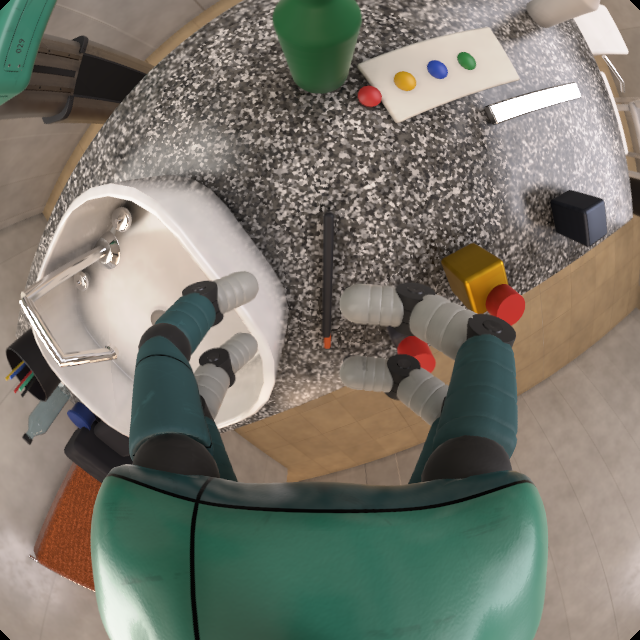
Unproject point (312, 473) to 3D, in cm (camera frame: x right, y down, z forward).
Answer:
(-7.2, 146.9, 228.2)

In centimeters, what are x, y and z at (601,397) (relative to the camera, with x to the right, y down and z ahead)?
(215.7, 59.4, 117.5)

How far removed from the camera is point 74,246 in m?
0.247

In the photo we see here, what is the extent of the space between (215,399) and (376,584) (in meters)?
0.103

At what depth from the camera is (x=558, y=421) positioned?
134.8 cm

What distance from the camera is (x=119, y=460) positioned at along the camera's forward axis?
1.930 ft

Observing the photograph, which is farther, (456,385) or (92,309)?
(92,309)

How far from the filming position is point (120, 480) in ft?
0.092

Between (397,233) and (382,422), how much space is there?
178.5cm

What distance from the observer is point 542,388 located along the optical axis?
1.629 meters

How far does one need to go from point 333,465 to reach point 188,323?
248.7 cm

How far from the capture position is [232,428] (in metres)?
0.542

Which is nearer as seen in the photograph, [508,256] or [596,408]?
[508,256]

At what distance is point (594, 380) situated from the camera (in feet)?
4.275

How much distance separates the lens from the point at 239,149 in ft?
0.889

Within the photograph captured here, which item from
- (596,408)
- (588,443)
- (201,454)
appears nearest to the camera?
(201,454)

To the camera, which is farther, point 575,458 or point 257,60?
point 575,458

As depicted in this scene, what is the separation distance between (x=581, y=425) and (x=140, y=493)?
2.376 meters

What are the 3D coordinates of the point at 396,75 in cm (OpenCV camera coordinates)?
(8.8, -28.3, 21.0)

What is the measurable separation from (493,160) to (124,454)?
1086mm

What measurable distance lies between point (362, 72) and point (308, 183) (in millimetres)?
159

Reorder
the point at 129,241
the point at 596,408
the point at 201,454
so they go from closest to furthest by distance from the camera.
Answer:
the point at 201,454 < the point at 129,241 < the point at 596,408

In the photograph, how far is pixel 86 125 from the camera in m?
0.762
